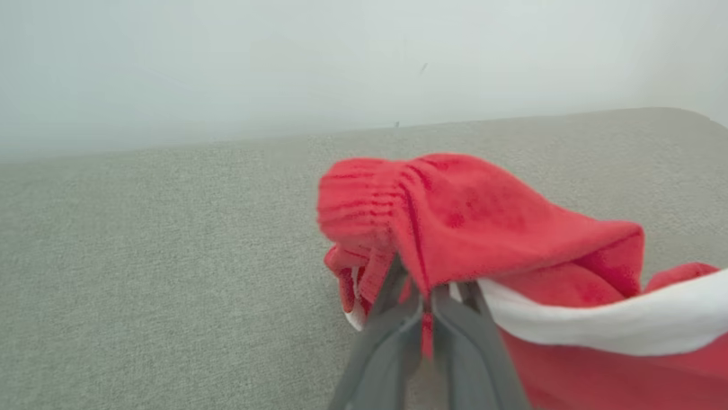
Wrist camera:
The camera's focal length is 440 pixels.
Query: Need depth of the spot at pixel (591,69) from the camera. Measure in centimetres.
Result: Looks like 66.3 centimetres.
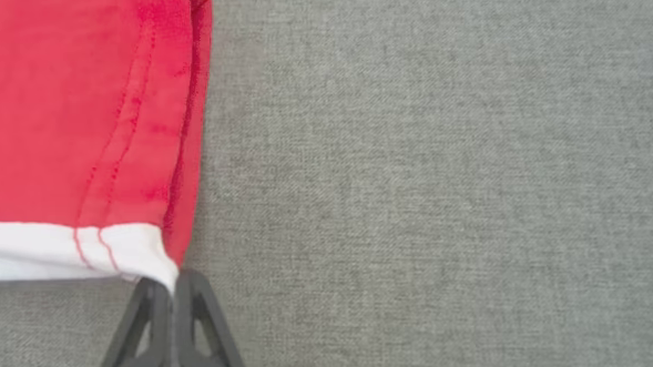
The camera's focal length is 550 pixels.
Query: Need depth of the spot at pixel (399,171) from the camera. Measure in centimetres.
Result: Looks like 17.0 centimetres.
